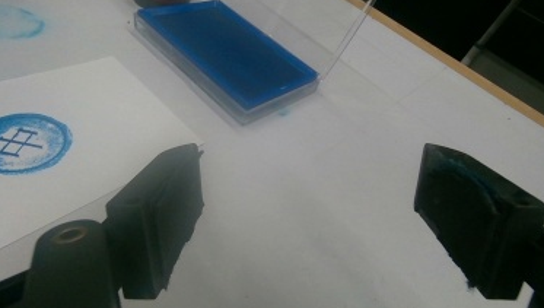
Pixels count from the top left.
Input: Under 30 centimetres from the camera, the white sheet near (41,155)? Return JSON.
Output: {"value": true}
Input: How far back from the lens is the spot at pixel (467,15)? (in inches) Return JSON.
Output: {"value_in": 54.4}
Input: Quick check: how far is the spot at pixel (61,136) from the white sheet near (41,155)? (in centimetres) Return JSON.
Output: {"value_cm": 1.5}
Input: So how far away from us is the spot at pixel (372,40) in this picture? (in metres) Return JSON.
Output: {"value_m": 0.381}
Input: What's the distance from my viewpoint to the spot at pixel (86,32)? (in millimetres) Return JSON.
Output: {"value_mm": 246}
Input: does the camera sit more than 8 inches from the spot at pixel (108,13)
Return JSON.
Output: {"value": true}
